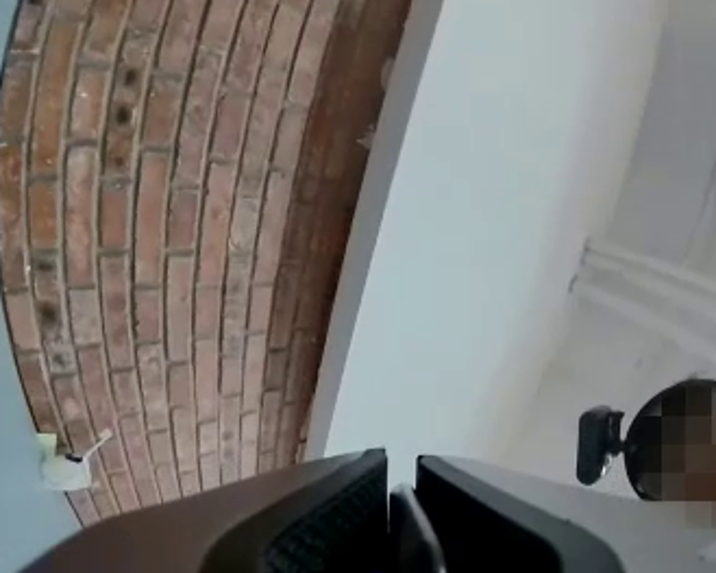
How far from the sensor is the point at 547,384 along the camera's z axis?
1846 millimetres

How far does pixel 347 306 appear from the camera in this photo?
764mm

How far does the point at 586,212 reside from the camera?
1.292 meters

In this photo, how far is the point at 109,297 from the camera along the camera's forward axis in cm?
54.8

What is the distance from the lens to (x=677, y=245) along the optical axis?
4.145 ft

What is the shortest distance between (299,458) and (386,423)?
0.333 meters

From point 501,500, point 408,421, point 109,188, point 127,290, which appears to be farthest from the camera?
point 408,421

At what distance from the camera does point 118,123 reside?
0.450 meters

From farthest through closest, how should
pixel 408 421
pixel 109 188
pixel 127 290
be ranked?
pixel 408 421 → pixel 127 290 → pixel 109 188

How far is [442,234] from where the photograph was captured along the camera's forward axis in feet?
2.554

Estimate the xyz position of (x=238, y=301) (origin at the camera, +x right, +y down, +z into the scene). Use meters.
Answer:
(-0.261, 0.032, 0.708)

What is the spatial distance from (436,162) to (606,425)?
0.586m

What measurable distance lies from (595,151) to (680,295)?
809 millimetres

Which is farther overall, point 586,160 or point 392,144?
point 586,160

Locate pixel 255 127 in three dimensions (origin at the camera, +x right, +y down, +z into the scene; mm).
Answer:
(-195, -296, 582)

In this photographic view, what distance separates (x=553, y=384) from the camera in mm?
1814

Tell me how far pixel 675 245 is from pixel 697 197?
0.944 ft

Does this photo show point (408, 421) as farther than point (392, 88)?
Yes

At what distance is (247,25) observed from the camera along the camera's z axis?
0.488m

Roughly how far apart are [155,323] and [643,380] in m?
2.170

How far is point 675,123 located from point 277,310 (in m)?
2.167

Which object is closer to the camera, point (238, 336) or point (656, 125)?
point (238, 336)

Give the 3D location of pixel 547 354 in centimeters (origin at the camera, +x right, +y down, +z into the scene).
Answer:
(111.7, 40.2, 173.4)
